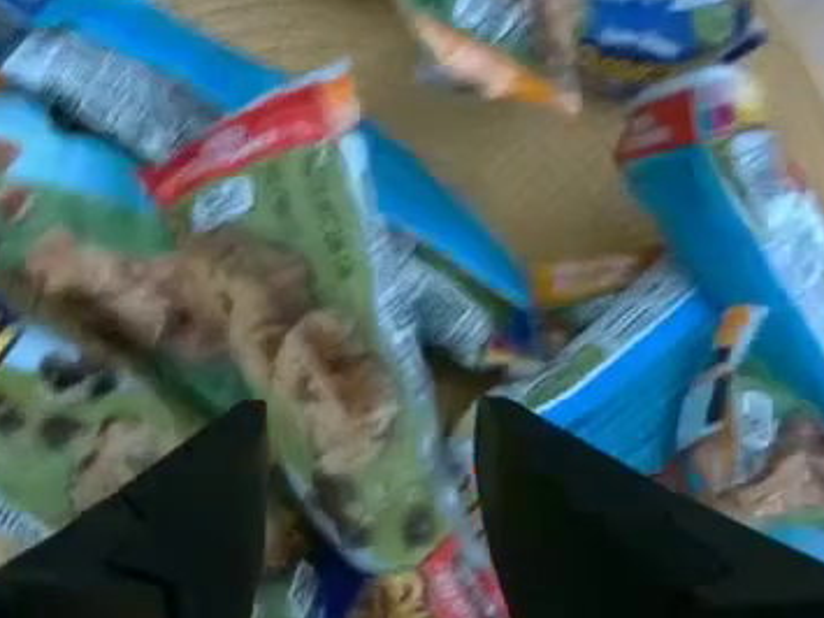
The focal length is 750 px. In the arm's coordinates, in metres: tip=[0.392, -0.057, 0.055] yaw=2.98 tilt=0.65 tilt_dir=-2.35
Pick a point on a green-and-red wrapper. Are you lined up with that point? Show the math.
Green-and-red wrapper: at (316, 321)
Going straight down, the gripper lands at: (308, 436)
Gap right in the picture ≈ 0.000 m
Gap up in the picture ≈ 0.019 m
Picture right, in the arm's axes = (cos(yaw), sin(yaw)) = (cos(2.98), sin(2.98)) = (-0.987, 0.161)
Picture up, in the arm's axes = (-sin(yaw), cos(yaw)) = (-0.161, -0.987)
Move = gap right × picture right + gap up × picture up = 0.000 × (-0.987, 0.161) + 0.019 × (-0.161, -0.987) = (-0.003, -0.019) m
New position = tip + move = (0.392, -0.057) + (-0.003, -0.019) = (0.389, -0.076) m
Distance to move = √((-0.003)² + (-0.019)²) = 0.019 m
Lined up (within 0.02 m)? 0.019 < 0.02, so yes
